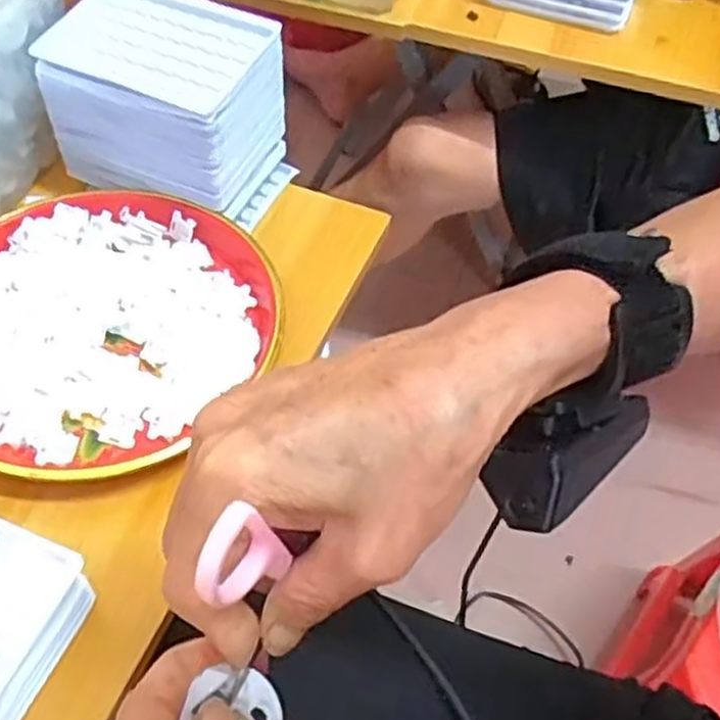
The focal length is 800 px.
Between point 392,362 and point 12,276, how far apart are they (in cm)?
36.5

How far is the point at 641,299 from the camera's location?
249 mm

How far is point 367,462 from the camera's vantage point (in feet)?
0.697

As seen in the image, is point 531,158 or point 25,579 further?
point 531,158

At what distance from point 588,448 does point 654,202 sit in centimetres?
57.5

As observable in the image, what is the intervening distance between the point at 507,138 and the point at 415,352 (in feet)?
2.154

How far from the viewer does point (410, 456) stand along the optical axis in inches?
8.41

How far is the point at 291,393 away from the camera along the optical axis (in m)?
0.226

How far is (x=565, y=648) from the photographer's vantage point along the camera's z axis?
2.815ft

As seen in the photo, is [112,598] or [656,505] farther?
[656,505]

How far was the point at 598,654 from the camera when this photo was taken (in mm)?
936

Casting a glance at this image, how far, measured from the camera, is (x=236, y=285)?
1.713 feet

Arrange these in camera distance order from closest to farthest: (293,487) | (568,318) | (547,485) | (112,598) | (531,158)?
(293,487) < (568,318) < (547,485) < (112,598) < (531,158)

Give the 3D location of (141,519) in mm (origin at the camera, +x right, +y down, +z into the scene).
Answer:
(-118, 86, 426)

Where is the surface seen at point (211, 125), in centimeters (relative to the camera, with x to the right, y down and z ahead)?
(-8.8, -13.9, 47.5)

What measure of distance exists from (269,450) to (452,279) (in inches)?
38.71

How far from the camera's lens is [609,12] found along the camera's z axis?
0.729 m

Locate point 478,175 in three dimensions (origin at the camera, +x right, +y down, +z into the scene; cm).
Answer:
(11.9, -18.7, 82.7)

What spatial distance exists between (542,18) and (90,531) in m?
0.597

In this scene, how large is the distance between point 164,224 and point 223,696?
0.362 m

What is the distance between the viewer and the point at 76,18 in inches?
20.13

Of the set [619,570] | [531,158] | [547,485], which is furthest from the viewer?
[619,570]

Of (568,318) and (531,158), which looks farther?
(531,158)
